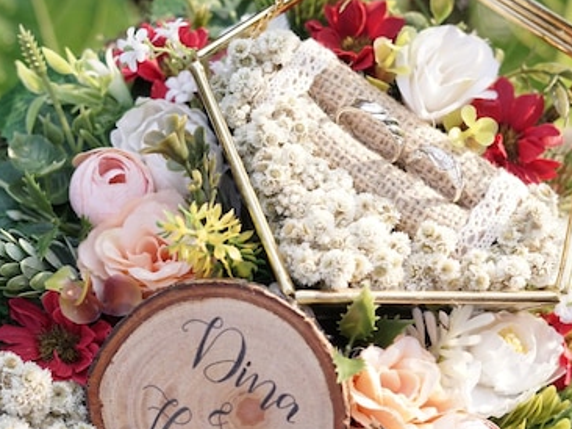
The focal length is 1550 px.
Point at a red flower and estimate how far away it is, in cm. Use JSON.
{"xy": [52, 337], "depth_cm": 41.3}
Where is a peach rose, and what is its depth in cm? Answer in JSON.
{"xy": [400, 395], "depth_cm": 39.5}
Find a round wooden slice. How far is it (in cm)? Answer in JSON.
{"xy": [225, 400], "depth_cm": 39.7}
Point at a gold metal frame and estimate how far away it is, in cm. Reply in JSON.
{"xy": [397, 296], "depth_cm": 39.2}
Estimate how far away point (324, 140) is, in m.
0.42
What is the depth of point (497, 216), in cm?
41.4
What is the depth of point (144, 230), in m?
0.41
